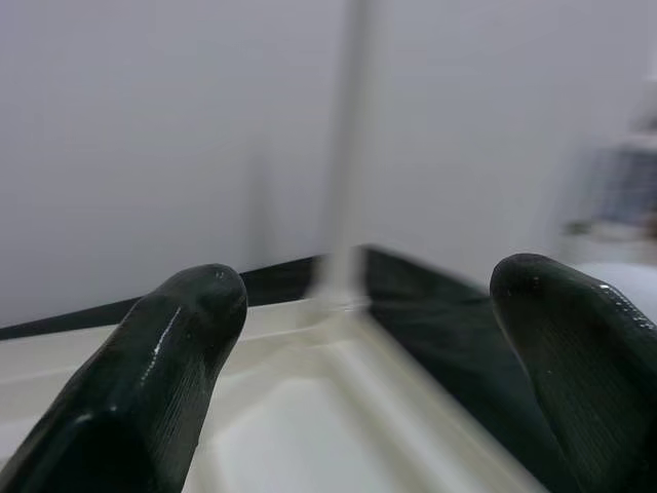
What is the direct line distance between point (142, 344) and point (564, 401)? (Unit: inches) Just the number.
2.9
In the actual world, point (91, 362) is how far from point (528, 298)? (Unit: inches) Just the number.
3.2
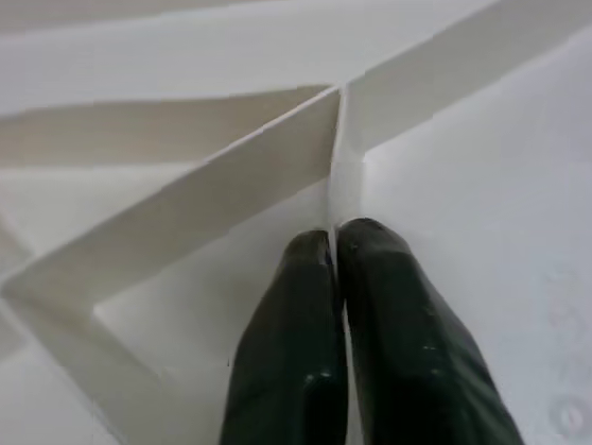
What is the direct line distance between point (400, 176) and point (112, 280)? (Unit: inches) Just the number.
3.3
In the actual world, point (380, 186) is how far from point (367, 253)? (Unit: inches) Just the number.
1.8
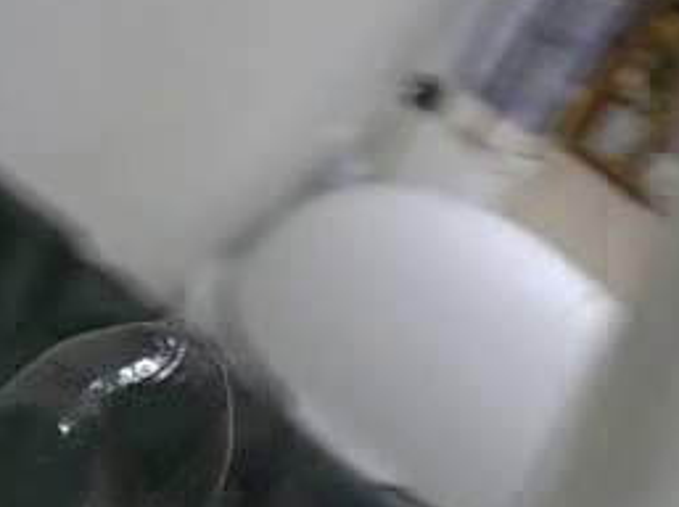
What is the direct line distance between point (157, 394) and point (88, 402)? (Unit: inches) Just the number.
0.4
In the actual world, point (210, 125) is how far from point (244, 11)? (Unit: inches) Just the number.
4.6
